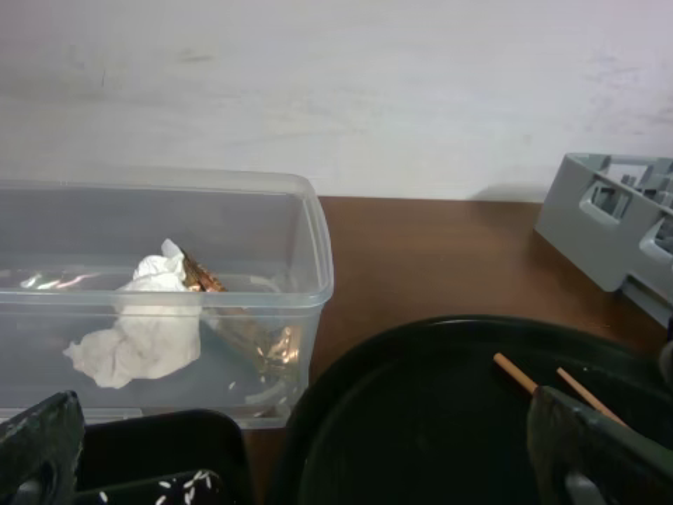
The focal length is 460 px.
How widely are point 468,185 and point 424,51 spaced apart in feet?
0.67

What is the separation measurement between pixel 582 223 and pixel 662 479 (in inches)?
21.16

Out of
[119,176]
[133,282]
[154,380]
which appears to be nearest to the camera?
[154,380]

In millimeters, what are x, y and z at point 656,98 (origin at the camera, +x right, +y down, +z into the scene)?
(449, -216, 662)

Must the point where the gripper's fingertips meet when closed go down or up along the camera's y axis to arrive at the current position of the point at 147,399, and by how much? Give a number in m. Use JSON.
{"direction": "down", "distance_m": 0.054}

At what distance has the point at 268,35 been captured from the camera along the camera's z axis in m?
0.53

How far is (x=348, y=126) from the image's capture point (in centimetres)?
59.6

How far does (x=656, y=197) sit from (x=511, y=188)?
0.18m

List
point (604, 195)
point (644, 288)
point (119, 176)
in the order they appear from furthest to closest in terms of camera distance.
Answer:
1. point (119, 176)
2. point (604, 195)
3. point (644, 288)

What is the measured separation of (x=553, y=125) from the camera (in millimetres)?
652

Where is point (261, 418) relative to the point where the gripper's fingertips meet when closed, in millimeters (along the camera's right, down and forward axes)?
(-42, 73, 195)

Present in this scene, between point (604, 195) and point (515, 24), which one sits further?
point (515, 24)

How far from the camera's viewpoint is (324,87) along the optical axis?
1.856ft

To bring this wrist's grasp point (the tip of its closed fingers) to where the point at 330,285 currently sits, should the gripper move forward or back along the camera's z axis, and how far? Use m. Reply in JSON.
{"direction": "forward", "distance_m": 0.164}

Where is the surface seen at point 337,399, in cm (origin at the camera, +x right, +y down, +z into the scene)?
(0.0, 9.9, 30.9)

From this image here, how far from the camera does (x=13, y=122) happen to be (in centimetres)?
51.4

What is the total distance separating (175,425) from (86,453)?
48 millimetres

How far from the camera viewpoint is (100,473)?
0.780 ft

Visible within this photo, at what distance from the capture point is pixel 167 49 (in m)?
0.51

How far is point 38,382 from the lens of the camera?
25.0 cm

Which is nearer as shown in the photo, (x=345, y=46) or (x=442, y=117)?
(x=345, y=46)

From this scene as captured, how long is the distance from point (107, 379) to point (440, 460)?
0.681ft

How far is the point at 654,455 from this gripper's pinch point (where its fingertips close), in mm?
59

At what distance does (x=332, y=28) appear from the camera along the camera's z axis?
534 millimetres

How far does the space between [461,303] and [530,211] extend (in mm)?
301

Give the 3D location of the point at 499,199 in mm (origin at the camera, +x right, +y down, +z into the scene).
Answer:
(243, -79, 697)

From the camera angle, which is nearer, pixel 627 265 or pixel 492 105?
pixel 627 265
